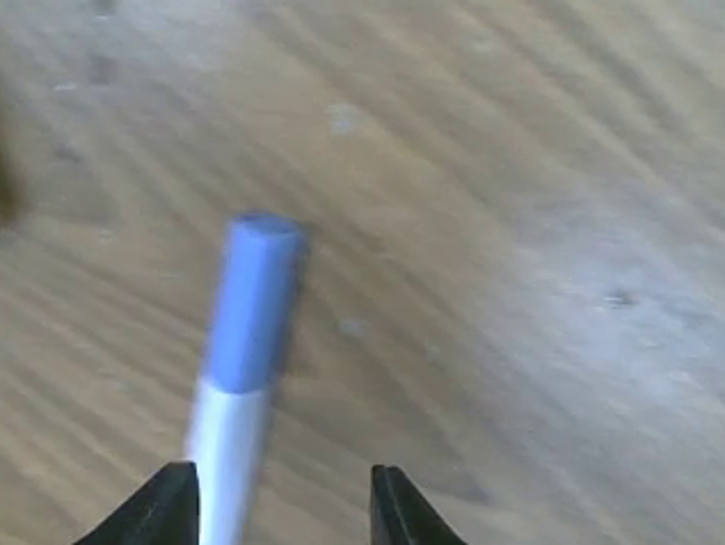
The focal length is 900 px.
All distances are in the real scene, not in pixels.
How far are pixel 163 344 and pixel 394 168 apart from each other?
0.055 metres

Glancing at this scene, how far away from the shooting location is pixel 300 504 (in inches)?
7.06

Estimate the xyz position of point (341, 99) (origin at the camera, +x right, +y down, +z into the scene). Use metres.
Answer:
(-0.004, -0.028, 0.153)

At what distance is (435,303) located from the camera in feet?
0.536

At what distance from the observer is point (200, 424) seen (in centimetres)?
16.8

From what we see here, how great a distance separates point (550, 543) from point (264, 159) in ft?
0.312

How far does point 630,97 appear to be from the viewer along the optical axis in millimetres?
150

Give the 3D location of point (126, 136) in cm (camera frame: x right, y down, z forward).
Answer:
(-4.1, -2.3, 15.6)

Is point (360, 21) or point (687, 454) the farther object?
point (687, 454)

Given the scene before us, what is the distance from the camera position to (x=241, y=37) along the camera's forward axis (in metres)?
0.150

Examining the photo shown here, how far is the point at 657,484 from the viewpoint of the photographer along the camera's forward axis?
173 millimetres

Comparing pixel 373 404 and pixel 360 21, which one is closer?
pixel 360 21

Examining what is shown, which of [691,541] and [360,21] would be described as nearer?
[360,21]

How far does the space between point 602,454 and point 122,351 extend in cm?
9.5

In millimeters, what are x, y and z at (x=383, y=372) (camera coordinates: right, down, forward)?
(4, 19, 168)

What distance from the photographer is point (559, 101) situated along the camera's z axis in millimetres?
151

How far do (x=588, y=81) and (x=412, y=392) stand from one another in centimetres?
6.3

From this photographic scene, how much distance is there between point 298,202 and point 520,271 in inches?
1.61

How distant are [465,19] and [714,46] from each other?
39 millimetres

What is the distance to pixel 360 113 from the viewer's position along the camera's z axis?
15.3 centimetres

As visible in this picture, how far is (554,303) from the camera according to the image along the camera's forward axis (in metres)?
0.162
